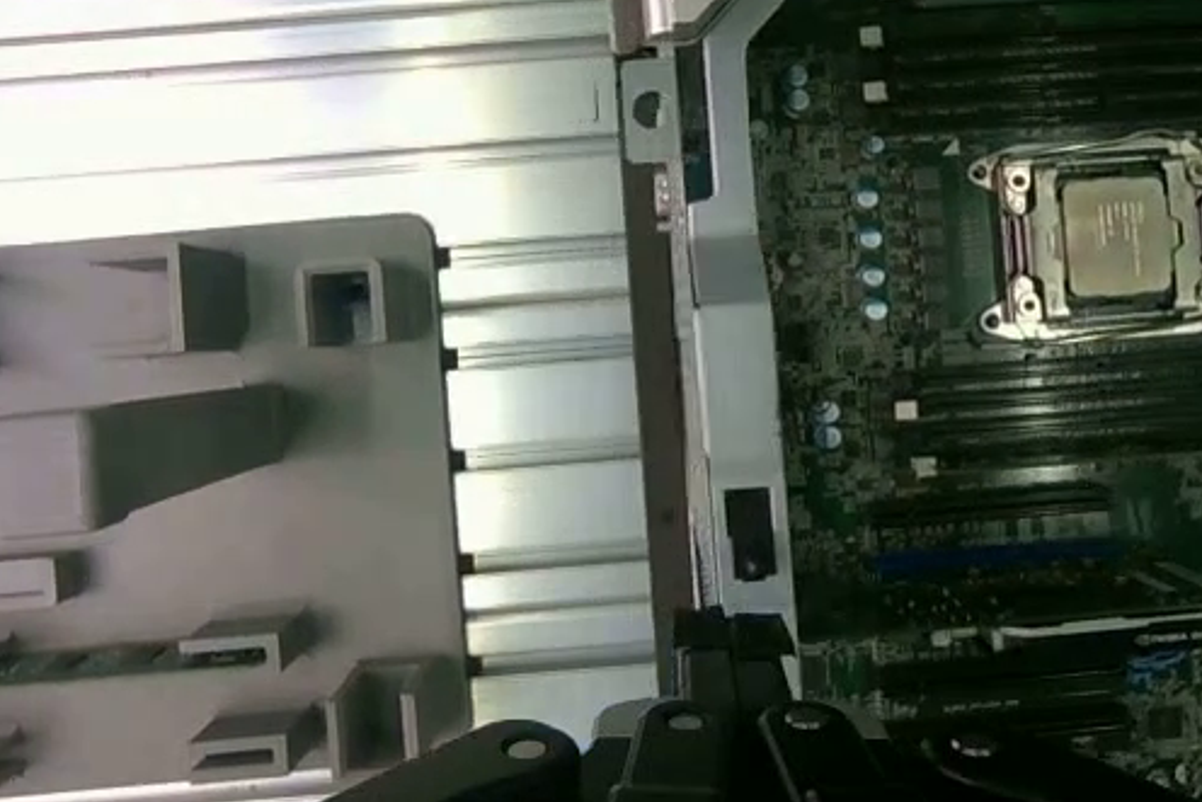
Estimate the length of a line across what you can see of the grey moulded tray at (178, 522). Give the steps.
Actual span ~ 20.5 cm
Edge pixels: (154, 239), (183, 781)
Span in the image = sqrt((183 - 154)**2 + (781 - 239)**2) = 543 px
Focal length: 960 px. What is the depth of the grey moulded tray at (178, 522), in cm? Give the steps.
Distance from the camera = focal length * actual span / span in the image = 960 * 20.5 / 543 = 36.2 cm
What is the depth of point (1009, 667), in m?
0.353
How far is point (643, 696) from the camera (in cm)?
37.0
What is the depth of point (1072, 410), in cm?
35.7
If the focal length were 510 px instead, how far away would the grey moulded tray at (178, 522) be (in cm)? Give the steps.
Distance from the camera = focal length * actual span / span in the image = 510 * 20.5 / 543 = 19.3 cm
